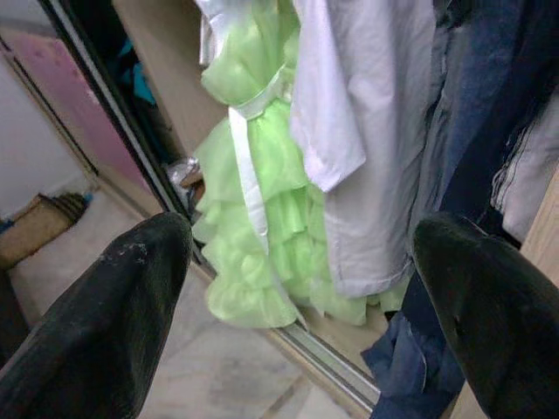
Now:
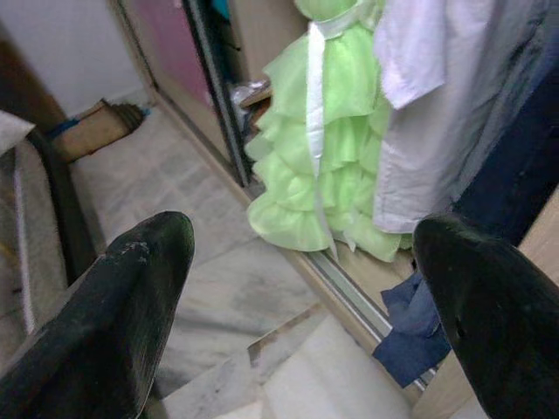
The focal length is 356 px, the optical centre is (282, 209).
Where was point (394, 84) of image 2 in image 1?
[317, 169]
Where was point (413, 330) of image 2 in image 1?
[401, 391]
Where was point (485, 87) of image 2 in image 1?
[409, 147]
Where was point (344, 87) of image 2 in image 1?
[276, 162]
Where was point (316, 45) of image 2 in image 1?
[239, 127]
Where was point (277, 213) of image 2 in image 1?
[235, 295]
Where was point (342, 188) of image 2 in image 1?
[298, 254]
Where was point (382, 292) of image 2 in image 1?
[362, 353]
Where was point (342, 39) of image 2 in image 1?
[265, 116]
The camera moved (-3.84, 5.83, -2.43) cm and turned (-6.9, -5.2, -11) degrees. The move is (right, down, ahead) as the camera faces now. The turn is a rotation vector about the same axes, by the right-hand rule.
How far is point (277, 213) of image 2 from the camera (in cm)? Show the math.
Match in image 1: (235, 295)
Lens distortion: small
With the camera's turn undone = (235, 295) rotated by (6.9, 5.2, 11) degrees = (257, 243)
Shift in y = 243 − 213 = 30 px
Pixels from centre = 243 − 209 = 34 px
Depth = (focal length × move down − pixels from centre × move ahead) / shift = (356 × 5.83 − 34 × (-2.43)) / 30 = (2075.48 − (-82.62)) / 30 = 2158.1 / 30 = 71.9 cm
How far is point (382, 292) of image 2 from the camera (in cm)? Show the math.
Match in image 1: (362, 353)
Lens distortion: small
With the camera's turn undone = (362, 353) rotated by (6.9, 5.2, 11) degrees = (368, 323)
Shift in y = 323 − 292 = 31 px
Pixels from centre = 323 − 209 = 114 px
Depth = (focal length × move down − pixels from centre × move ahead) / shift = (356 × 5.83 − 114 × (-2.43)) / 31 = (2075.48 − (-277.02)) / 31 = 2352.5 / 31 = 75.9 cm
